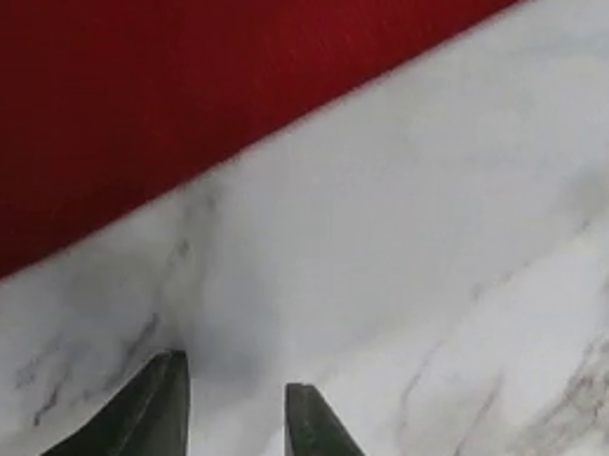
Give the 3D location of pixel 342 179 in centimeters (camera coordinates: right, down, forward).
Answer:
(0.5, -0.7, 13.8)

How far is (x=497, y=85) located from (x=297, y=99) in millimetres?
31

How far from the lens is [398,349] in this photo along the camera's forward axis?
165 mm

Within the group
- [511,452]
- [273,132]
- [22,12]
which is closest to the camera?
[22,12]

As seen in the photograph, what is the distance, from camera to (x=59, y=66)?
11.0cm

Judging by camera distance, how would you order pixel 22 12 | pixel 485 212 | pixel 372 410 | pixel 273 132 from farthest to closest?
pixel 372 410 > pixel 485 212 > pixel 273 132 > pixel 22 12

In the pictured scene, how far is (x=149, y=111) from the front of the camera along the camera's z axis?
0.383ft

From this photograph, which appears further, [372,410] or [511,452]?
[511,452]

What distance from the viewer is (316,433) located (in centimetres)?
11.2

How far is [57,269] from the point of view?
132 millimetres

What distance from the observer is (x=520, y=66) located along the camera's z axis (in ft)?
0.44

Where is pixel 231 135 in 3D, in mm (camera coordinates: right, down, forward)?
(-10, -12, 123)

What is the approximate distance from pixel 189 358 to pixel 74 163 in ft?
0.15

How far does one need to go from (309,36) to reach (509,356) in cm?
8.4

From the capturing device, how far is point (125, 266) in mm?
136

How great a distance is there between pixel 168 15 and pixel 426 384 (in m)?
0.09

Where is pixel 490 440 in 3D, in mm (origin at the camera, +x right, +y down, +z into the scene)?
(39, 44, 191)

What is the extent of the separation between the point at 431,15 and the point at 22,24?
51mm

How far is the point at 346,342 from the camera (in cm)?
16.0

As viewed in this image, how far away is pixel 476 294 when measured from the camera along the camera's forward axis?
162 millimetres

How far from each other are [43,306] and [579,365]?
0.11 m

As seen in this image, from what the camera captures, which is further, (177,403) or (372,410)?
(372,410)

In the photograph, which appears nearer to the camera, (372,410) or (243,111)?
(243,111)
